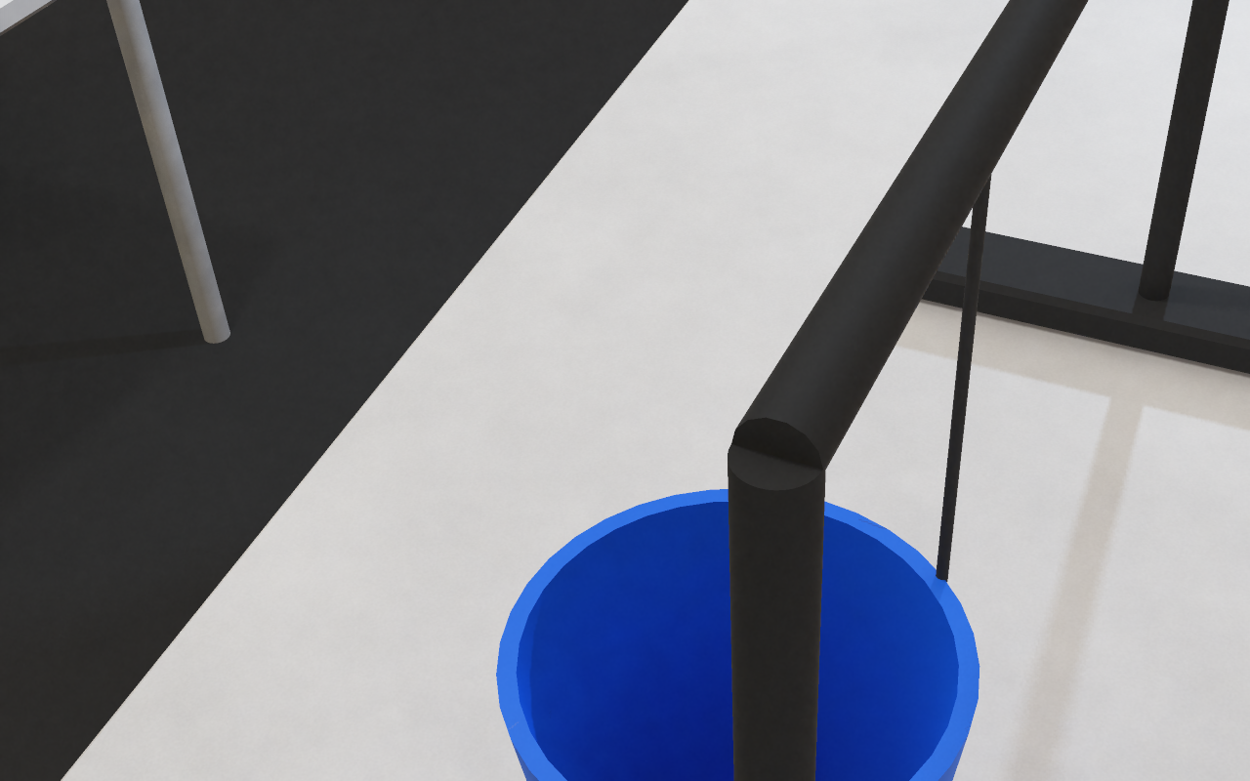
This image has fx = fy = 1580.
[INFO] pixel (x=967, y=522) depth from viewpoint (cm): 42
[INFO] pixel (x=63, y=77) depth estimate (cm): 216
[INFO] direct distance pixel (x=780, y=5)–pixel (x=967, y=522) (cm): 31
